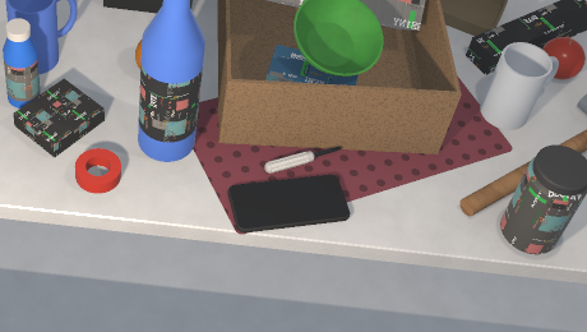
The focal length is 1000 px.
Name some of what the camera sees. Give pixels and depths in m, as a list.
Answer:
- phone [287,203]: 1.277 m
- box [532,30]: 1.508 m
- hammer [579,142]: 1.396 m
- tray [468,4]: 1.582 m

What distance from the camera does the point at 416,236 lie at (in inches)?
50.60

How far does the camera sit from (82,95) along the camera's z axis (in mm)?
1317

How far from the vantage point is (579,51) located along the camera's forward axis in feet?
4.82

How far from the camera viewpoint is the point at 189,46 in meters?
1.16

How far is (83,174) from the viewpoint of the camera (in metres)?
1.25

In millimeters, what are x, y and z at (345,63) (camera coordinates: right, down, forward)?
(70, -138, 1347)

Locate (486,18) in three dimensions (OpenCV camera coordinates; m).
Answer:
(0.300, -0.230, 1.567)

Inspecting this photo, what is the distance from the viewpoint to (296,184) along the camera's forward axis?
51.14 inches

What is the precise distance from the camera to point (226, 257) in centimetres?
208.5

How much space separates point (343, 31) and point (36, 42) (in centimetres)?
41.7

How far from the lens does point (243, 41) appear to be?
4.785 ft

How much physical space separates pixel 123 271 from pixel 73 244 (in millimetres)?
122
